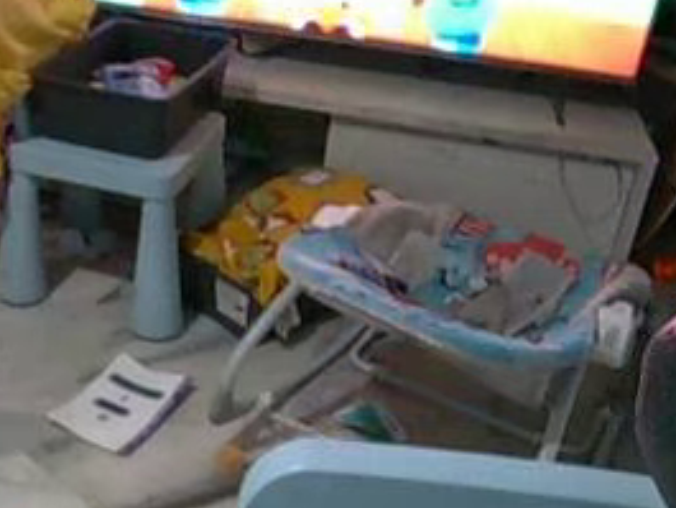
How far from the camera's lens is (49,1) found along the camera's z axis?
1513 millimetres

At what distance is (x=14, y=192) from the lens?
4.904 feet

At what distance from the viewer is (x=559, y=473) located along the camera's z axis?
18.46 inches

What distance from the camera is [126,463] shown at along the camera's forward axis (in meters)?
1.31

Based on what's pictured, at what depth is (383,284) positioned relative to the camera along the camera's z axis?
4.348 feet

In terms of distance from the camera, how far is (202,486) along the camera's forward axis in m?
1.29

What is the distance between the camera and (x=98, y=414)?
1.37m

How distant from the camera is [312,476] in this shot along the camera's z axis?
45.6 centimetres

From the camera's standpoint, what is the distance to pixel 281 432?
1368 mm
